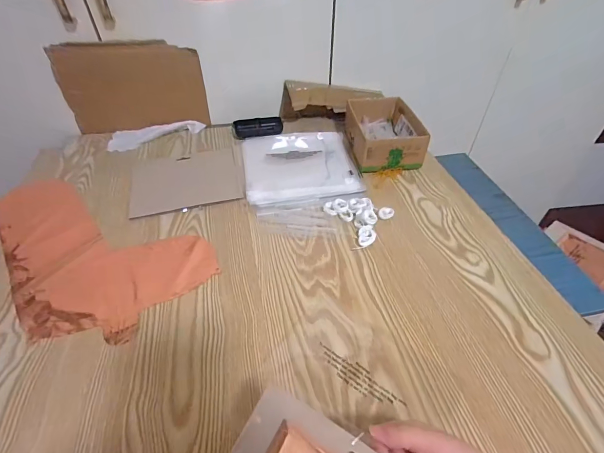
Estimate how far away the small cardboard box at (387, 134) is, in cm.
70.1
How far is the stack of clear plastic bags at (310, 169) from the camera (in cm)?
67.3
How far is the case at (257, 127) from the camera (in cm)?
77.3
